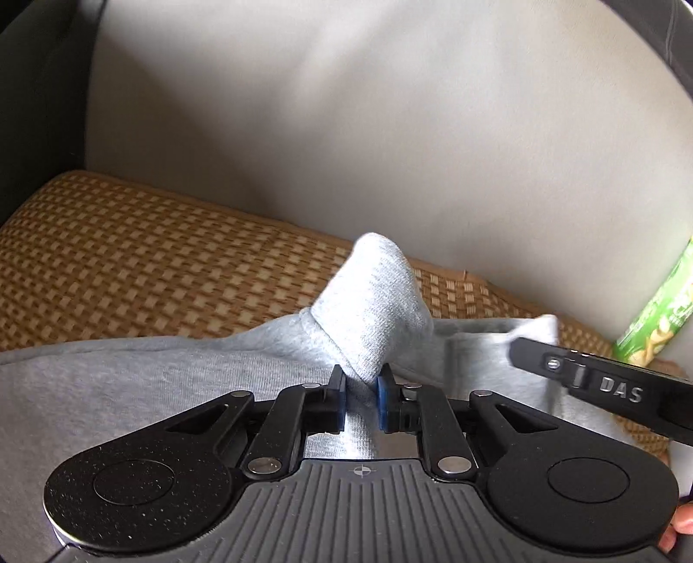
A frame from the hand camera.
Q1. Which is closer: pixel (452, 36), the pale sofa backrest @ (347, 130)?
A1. pixel (452, 36)

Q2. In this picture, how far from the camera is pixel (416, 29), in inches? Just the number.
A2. 7.8

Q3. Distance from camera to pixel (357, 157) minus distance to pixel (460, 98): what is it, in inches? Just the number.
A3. 1.9

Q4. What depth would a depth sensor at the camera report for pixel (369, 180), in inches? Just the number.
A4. 11.8

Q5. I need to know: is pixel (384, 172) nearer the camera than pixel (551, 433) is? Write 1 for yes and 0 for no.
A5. 0

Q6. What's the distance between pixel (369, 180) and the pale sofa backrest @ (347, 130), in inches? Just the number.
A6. 2.2

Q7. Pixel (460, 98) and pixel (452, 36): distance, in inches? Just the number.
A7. 2.4

